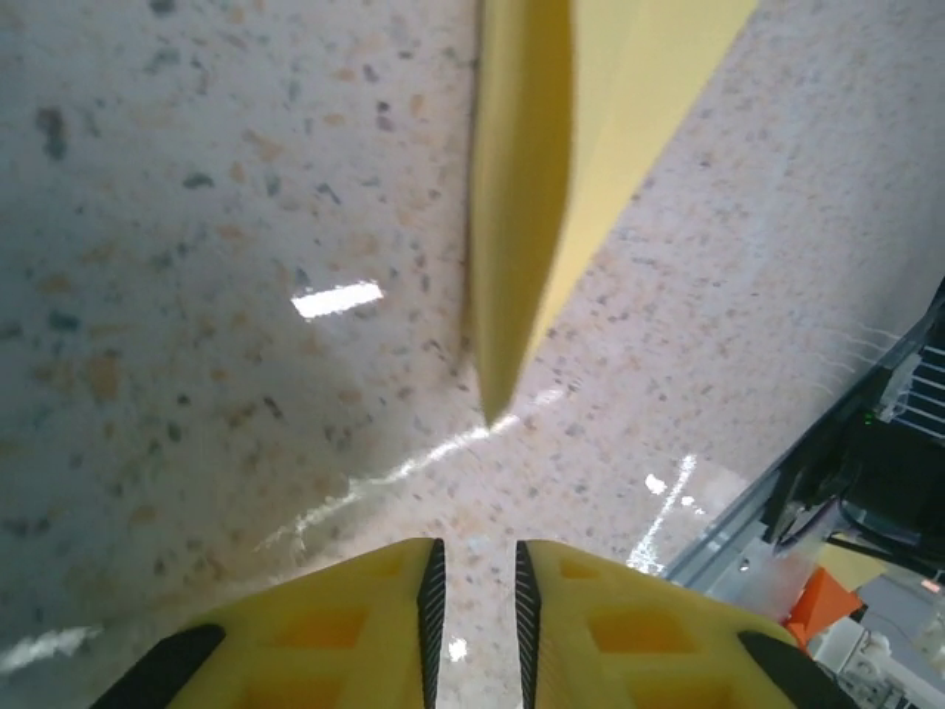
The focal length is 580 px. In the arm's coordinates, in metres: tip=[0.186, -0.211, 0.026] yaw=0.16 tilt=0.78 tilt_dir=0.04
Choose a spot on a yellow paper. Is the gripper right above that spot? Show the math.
Yellow paper: pixel (588, 81)
Where the gripper would land: (403, 498)
Gap right in the picture ≈ 0.036 m
Gap up in the picture ≈ 0.067 m
Picture right, in the arm's axes = (cos(yaw), sin(yaw)) = (cos(0.16), sin(0.16)) = (0.987, 0.159)
Picture up, in the arm's axes = (-sin(yaw), cos(yaw)) = (-0.159, 0.987)
Move = gap right × picture right + gap up × picture up = 0.036 × (0.987, 0.159) + 0.067 × (-0.159, 0.987) = (0.025, 0.072) m
Target = tip + move = (0.186, -0.211) + (0.025, 0.072) = (0.211, -0.139) m
Length of the move = √(0.025² + 0.072²) = 0.076 m
Lined up (within 0.02 m)? 0.076 ≥ 0.02, so no
